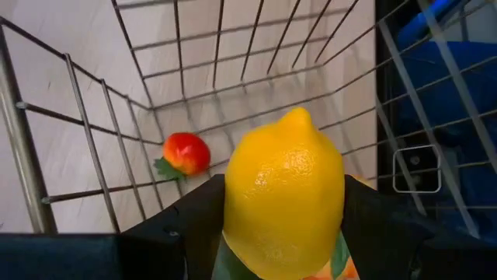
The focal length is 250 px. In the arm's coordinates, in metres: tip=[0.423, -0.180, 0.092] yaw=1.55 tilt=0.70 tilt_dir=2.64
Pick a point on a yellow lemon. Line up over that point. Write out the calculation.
Yellow lemon: at (283, 201)
Going straight down, the gripper lands at: (273, 186)
Gap right in the image: about -0.008 m (as if seen from straight overhead; perspective puts the point's pixel right of the landing spot)
Gap up in the image: about -0.007 m
Image right, in the arm's axes = (cos(yaw), sin(yaw)) = (cos(1.55), sin(1.55)) = (0.021, 1.000)
Image up, in the arm's axes = (-sin(yaw), cos(yaw)) = (-1.000, 0.021)
Move = gap right * image right + gap up * image up = -0.008 * (0.021, 1.000) + (-0.007) * (-1.000, 0.021) = (0.007, -0.008) m
New position = tip + move = (0.423, -0.180) + (0.007, -0.008) = (0.430, -0.188) m
Distance to move = sqrt(0.007^2 + (-0.008)^2) = 0.011 m
Lined up before the move (within 0.02 m)? 0.011 < 0.02, so yes
